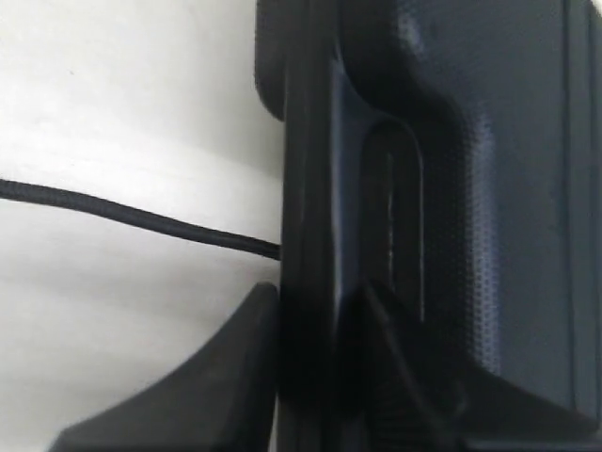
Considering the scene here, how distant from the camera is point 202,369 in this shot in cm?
7.6

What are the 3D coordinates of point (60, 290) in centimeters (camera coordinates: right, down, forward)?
(-9.8, 3.4, 19.1)

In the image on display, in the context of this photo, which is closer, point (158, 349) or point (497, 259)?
point (497, 259)

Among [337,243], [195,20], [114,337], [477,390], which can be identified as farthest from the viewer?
[195,20]

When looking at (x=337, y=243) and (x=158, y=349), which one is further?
(x=158, y=349)

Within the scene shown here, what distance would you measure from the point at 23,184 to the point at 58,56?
0.06 metres

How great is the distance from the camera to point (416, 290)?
4.53 inches

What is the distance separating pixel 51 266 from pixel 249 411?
0.491 feet

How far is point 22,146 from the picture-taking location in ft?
0.62

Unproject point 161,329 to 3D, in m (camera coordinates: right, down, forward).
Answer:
(-0.061, 0.053, 0.205)

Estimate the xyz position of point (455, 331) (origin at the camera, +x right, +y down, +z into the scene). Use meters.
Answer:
(0.037, 0.029, 0.109)

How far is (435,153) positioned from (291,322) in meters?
0.05

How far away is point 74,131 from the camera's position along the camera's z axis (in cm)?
19.7

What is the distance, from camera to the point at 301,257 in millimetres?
105

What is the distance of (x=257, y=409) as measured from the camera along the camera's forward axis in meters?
0.08

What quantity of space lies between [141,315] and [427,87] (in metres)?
0.16

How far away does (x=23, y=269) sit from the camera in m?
0.19

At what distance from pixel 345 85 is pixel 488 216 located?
4.6 centimetres

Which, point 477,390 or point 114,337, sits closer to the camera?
point 477,390

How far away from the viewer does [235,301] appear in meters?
0.22

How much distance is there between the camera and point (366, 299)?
0.347 feet

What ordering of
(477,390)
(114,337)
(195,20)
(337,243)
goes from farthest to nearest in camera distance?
(195,20)
(114,337)
(337,243)
(477,390)

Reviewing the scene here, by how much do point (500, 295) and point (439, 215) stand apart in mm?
23
